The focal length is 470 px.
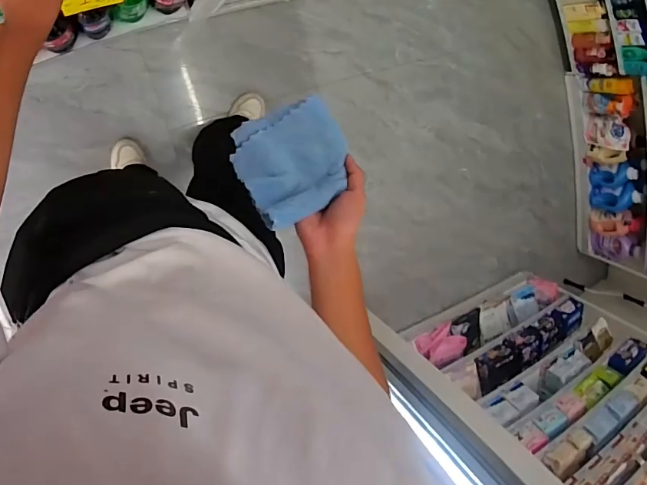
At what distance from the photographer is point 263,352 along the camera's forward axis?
32.0 centimetres

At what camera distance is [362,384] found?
1.112 feet

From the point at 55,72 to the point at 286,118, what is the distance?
39.05 inches

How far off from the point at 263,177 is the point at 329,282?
149mm

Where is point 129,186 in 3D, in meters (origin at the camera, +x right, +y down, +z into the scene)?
(-0.203, -0.060, 0.466)

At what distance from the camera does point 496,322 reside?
196.6cm

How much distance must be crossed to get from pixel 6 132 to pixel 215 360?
0.929 ft

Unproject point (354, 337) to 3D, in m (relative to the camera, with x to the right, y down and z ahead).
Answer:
(0.038, 0.107, 0.537)

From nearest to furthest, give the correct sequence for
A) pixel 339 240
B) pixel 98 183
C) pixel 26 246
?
pixel 26 246
pixel 98 183
pixel 339 240

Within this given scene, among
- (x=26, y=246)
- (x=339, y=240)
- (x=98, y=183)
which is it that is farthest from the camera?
(x=339, y=240)

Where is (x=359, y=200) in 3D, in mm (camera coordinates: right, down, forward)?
(45, -50, 577)

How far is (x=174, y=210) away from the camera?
473 mm

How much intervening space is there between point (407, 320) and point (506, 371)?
0.463 metres

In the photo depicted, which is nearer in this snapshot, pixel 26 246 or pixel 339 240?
pixel 26 246

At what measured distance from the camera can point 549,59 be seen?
6.360 feet

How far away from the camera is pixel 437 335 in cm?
186.5

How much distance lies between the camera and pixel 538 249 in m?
2.210

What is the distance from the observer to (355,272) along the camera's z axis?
0.560m

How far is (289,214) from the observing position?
559 millimetres

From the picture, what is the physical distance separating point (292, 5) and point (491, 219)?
119.9 centimetres

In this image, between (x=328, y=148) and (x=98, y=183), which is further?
(x=328, y=148)

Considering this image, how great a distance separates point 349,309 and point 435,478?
277mm
